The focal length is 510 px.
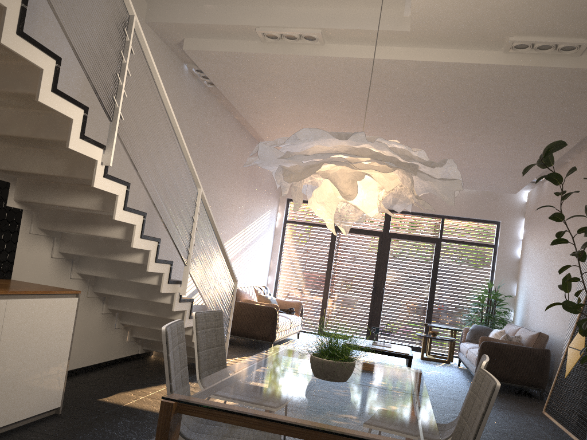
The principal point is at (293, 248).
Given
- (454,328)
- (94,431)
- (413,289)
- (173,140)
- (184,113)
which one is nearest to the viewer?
(94,431)

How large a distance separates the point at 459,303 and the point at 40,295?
8938 millimetres

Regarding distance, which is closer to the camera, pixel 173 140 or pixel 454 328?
pixel 173 140

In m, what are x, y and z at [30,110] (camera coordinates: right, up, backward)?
(-1.59, 0.83, -3.06)

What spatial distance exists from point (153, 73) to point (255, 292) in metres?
5.80

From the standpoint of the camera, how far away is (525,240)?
1000 cm

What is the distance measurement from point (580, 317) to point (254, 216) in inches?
224

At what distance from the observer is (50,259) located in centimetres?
423

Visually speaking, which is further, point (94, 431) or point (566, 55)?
point (566, 55)

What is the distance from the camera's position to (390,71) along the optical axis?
5.20m

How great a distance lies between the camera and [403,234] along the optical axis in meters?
10.9

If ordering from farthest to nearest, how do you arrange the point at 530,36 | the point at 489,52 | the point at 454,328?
the point at 454,328 → the point at 489,52 → the point at 530,36

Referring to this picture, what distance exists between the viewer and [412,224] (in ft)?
35.8

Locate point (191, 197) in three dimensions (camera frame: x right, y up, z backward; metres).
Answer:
(-0.91, 0.45, -4.52)

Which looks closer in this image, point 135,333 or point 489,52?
point 489,52

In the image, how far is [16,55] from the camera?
2663 millimetres

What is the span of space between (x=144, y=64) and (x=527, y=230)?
338 inches

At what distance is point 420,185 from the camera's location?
2.71 meters

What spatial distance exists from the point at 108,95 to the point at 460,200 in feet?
28.7

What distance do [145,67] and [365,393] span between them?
2626 mm

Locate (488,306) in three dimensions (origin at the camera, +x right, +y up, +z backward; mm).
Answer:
(3604, -1080, -9400)

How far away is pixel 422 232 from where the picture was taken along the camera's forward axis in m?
10.9

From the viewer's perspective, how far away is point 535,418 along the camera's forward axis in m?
5.73
